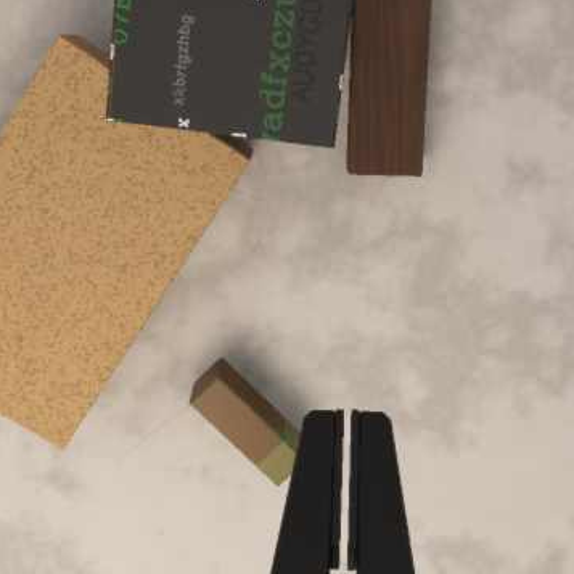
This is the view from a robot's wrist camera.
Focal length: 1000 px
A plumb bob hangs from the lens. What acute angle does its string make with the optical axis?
around 14°
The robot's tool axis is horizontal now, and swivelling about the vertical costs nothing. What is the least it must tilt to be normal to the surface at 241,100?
around 90°
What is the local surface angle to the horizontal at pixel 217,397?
around 0°
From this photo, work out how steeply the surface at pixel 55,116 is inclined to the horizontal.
around 0°
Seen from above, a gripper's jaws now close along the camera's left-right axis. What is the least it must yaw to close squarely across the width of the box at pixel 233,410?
around 42°
